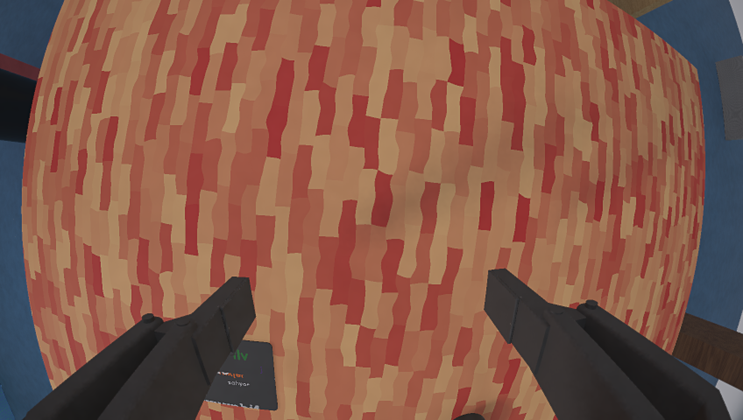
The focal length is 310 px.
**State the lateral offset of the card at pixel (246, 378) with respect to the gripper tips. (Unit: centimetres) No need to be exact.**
I'd say 8 centimetres left.

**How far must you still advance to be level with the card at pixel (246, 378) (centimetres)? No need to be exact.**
I'd say 3 centimetres.

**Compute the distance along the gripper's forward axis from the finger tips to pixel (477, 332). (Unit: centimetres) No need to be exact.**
Still 4 centimetres.

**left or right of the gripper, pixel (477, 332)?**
I'm going with right.

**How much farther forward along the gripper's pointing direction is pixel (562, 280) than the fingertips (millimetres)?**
53 millimetres in the pointing direction.

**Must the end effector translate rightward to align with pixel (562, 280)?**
yes

